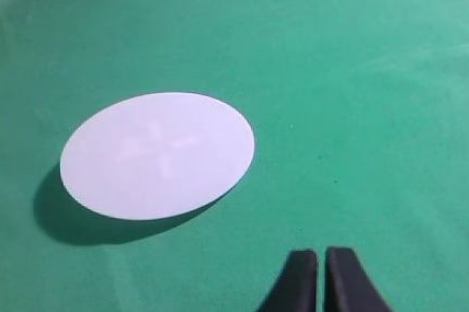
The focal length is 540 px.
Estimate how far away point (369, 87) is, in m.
0.379
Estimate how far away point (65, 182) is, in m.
0.322
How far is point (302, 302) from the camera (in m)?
0.092
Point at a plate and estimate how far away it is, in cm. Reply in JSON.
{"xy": [159, 153], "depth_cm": 34.0}
